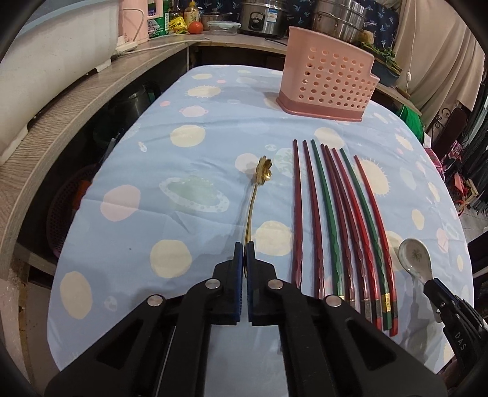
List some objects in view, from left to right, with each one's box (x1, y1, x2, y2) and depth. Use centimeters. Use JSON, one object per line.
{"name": "pink plastic basket", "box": [277, 27, 379, 121], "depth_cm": 22.7}
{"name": "red chopstick", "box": [292, 140, 303, 290], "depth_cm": 15.0}
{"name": "red chopstick", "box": [303, 140, 325, 299], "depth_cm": 13.4}
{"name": "green chopstick", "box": [311, 140, 345, 300], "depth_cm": 13.4}
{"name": "red chopstick", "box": [326, 147, 373, 322], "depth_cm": 12.4}
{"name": "red chopstick", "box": [332, 148, 382, 330], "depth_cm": 12.0}

